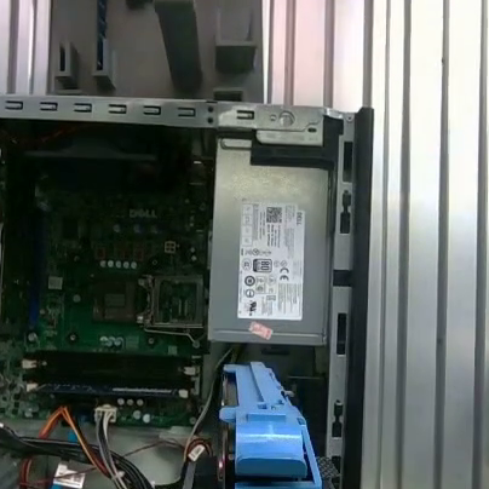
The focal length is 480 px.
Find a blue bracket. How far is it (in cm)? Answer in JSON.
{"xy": [276, 470], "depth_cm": 12.3}
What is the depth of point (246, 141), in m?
0.32
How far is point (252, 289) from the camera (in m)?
0.32
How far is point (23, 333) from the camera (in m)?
0.46
